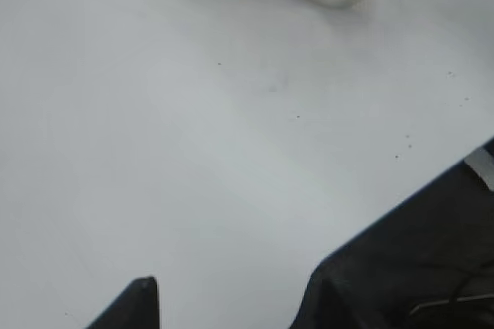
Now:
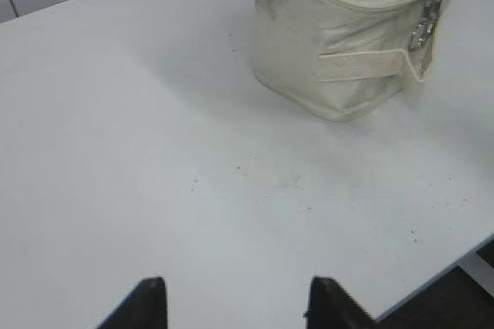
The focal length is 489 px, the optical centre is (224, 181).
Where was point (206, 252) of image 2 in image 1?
[192, 163]
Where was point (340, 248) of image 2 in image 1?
[334, 155]
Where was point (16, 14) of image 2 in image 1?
out of view
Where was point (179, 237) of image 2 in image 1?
[163, 147]
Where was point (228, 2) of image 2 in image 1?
out of view
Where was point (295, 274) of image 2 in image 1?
[287, 184]
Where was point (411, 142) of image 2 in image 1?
[415, 30]
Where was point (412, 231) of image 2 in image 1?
[410, 135]
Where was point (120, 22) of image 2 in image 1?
out of view
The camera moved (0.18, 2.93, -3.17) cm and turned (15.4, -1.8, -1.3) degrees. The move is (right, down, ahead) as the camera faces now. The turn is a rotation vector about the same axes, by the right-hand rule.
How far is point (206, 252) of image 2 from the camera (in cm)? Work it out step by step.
Same point in image 1: (192, 163)
Lens distortion: small
Without the rotation = (192, 163) rotated by (-15.4, 1.8, 1.3) degrees = (206, 296)
Parallax in y = 296 − 252 = 44 px
Pixels from centre = 296 − 181 = 115 px
Depth = (focal length × move down − pixels from centre × move ahead) / parallax = (489 × 2.93 − 115 × (-3.17)) / 44 = (1432.77 − (-364.55)) / 44 = 1797.32 / 44 = 40.8 cm
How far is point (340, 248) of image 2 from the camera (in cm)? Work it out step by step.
Same point in image 1: (334, 155)
Lens distortion: small
Without the rotation = (334, 155) rotated by (-15.4, 1.8, 1.3) degrees = (352, 291)
Parallax in y = 291 − 248 = 43 px
Pixels from centre = 291 − 181 = 110 px
Depth = (focal length × move down − pixels from centre × move ahead) / parallax = (489 × 2.93 − 110 × (-3.17)) / 43 = (1432.77 − (-348.7)) / 43 = 1781.47 / 43 = 41.4 cm
